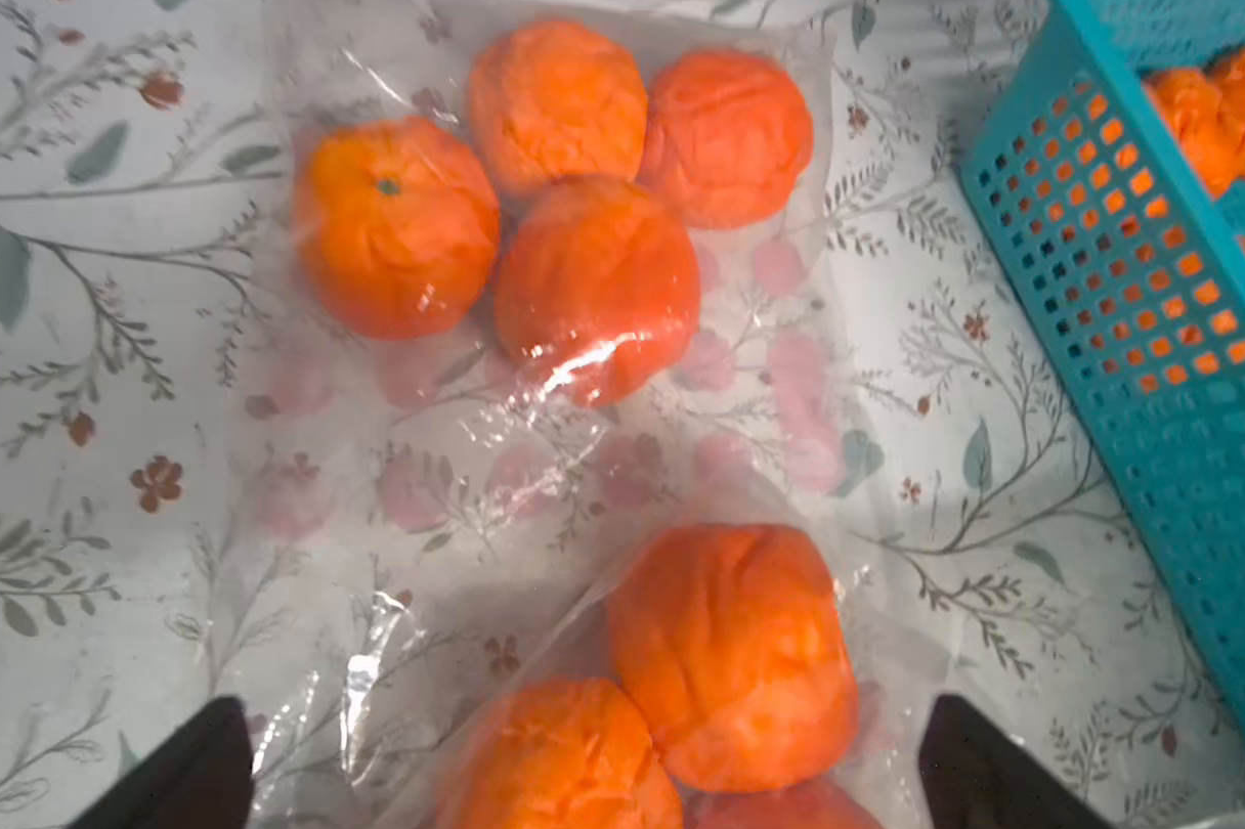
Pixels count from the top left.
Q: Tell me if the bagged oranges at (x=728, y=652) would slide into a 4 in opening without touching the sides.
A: yes
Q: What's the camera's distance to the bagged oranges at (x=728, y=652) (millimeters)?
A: The bagged oranges at (x=728, y=652) sits about 177 mm away.
